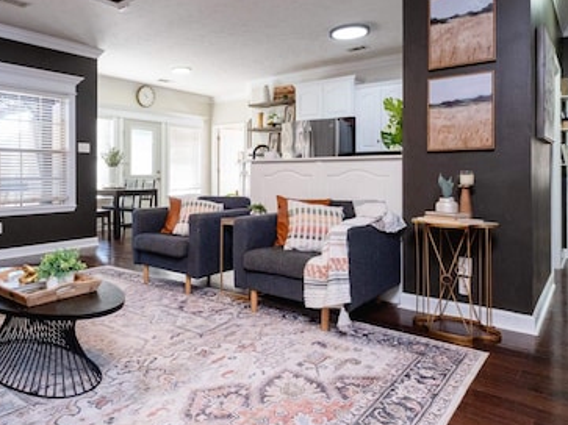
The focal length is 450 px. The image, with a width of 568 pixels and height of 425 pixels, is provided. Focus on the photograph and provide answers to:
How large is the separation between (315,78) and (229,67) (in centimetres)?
135

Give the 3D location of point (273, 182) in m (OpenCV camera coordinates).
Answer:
(-0.13, -0.29, 4.19)

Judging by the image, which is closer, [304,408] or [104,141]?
[304,408]

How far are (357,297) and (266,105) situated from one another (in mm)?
4953

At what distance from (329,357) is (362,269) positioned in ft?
2.11

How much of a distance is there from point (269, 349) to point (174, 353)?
1.69ft

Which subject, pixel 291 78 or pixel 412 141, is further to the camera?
pixel 291 78

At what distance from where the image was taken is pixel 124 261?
4724 millimetres

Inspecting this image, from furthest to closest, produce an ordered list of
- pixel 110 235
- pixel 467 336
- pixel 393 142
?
pixel 110 235 > pixel 393 142 > pixel 467 336

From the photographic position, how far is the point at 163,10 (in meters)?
4.15

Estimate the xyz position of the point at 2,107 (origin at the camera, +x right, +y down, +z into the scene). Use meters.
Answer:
(-3.17, -1.18, 4.58)

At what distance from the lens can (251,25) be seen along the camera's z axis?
4720 mm

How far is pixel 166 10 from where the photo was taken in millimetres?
4155

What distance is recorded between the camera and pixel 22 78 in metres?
4.66

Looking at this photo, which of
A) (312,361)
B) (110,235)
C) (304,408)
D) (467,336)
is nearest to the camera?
(304,408)

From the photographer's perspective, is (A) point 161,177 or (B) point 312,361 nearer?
(B) point 312,361

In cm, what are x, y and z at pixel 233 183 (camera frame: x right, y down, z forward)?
(-108, -61, 916)

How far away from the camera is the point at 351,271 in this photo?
109 inches

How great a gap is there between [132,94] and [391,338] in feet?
20.7

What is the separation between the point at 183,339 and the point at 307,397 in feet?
2.87

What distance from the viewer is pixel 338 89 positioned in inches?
247

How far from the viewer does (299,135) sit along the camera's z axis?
6.40m

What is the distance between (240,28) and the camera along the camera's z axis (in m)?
4.80
